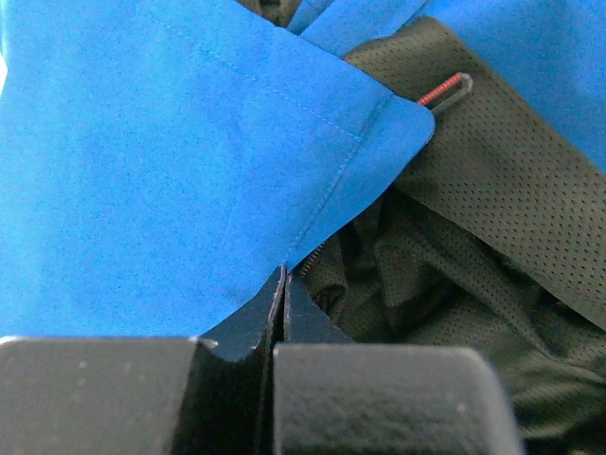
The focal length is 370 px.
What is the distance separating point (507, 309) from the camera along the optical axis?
159 mm

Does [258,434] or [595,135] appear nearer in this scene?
[258,434]

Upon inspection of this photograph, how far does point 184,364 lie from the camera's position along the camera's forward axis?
0.033 metres

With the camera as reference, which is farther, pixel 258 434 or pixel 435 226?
pixel 435 226

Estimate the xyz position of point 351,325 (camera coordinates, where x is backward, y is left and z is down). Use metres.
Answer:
(-0.204, -0.028, 0.053)

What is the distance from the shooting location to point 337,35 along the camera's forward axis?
0.143 meters

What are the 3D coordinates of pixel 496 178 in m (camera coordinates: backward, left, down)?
(-0.136, -0.072, -0.019)

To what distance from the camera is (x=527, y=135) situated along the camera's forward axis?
128 mm

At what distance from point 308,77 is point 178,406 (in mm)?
125

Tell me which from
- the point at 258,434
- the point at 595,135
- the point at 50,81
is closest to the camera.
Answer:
the point at 258,434

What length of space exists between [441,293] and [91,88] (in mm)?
185

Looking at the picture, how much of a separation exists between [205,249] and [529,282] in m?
0.143

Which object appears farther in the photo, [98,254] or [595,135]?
[98,254]

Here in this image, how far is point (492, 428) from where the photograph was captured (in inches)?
1.13

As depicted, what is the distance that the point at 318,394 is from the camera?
30mm

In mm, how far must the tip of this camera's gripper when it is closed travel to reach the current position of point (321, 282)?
44

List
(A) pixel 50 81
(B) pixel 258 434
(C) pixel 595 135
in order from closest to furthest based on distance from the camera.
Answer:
(B) pixel 258 434
(C) pixel 595 135
(A) pixel 50 81

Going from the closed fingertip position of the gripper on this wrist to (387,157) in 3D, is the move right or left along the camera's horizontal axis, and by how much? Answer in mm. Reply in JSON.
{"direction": "right", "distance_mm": 36}

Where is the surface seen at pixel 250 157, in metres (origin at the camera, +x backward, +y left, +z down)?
(-0.142, 0.020, -0.027)

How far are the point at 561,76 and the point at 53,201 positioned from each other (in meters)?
0.204

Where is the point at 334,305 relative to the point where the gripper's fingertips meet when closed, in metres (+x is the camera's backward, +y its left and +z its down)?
(-0.044, -0.023, 0.022)

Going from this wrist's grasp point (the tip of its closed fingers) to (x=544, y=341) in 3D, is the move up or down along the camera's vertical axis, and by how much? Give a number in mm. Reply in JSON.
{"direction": "down", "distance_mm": 30}

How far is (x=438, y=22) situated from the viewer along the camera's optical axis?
0.129 m

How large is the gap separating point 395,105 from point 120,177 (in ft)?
0.377

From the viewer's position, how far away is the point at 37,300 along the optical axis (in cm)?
17.4

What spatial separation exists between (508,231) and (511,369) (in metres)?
0.108

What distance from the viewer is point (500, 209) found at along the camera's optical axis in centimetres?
13.7
